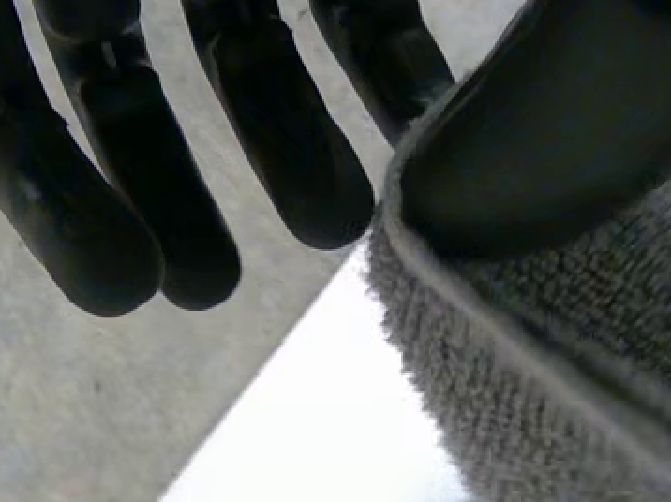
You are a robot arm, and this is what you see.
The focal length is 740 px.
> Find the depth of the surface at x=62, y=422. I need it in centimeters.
55.3
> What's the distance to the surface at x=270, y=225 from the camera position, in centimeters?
62.6
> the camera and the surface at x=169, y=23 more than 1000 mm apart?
no
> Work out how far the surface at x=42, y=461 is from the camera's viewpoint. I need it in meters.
0.547
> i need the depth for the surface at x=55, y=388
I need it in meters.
0.550
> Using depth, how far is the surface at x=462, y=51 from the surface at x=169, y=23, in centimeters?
27.7
